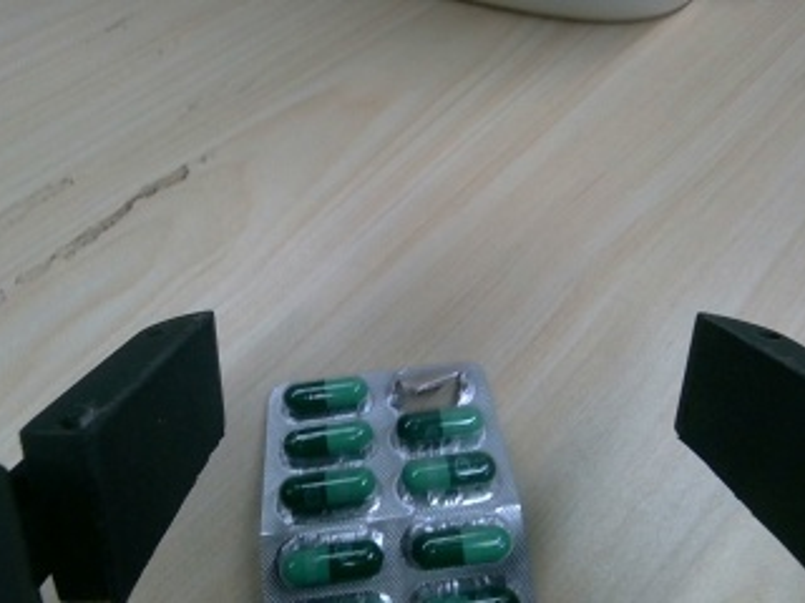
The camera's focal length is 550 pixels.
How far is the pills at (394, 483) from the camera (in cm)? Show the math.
Actual size ≈ 5.8 cm
Edge pixels: (262, 483), (514, 483)
Apparent size = 514 - 262 = 252 px
Distance = focal length × actual size / apparent size = 550 × 5.8 / 252 = 12.7 cm
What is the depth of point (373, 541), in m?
0.117
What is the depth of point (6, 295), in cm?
15.7
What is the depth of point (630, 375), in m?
0.150
